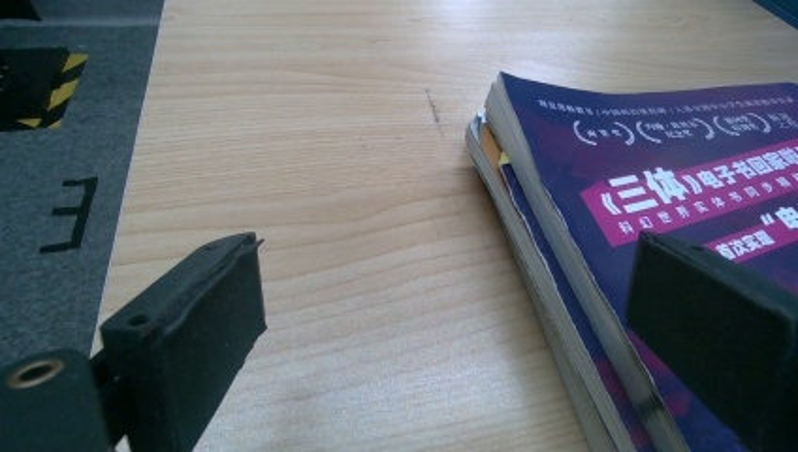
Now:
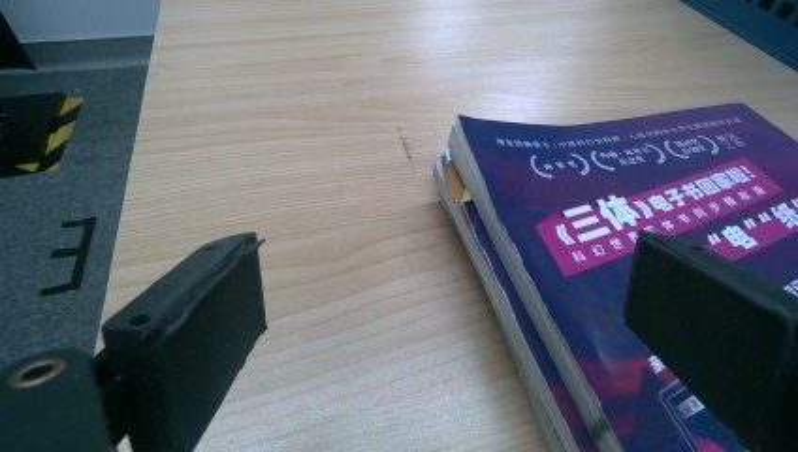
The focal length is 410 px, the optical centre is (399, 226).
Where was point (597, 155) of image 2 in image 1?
[642, 126]
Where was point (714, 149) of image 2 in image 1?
[766, 128]
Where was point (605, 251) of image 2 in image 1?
[652, 223]
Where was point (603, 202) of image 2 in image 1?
[649, 174]
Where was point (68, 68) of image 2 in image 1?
[72, 23]
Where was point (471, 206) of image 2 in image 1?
[509, 169]
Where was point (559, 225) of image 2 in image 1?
[605, 193]
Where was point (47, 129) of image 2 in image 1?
[50, 84]
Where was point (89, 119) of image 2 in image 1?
[93, 77]
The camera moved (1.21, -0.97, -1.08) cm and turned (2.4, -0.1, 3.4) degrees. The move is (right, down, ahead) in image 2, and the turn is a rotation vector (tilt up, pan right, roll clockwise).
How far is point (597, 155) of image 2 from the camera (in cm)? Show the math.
Match in image 1: (642, 126)
Lens distortion: small
Without the rotation = (642, 126) rotated by (-2.4, 0.1, -3.4) degrees = (635, 130)
Disparity in x = 635 - 597 = 38 px
Pixels from centre = 635 - 399 = 236 px
Depth = (focal length · move right - pixels from centre · move ahead) / disparity = (410 · 1.21 - 236 · (-1.08)) / 38 = (496.1 - (-254.88)) / 38 = 750.98 / 38 = 19.8 cm
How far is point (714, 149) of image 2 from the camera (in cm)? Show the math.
Match in image 1: (766, 128)
Lens distortion: small
Without the rotation = (766, 128) rotated by (-2.4, 0.1, -3.4) degrees = (758, 125)
Disparity in x = 758 - 714 = 44 px
Pixels from centre = 758 - 399 = 359 px
Depth = (focal length · move right - pixels from centre · move ahead) / disparity = (410 · 1.21 - 359 · (-1.08)) / 44 = (496.1 - (-387.72)) / 44 = 883.82 / 44 = 20.1 cm
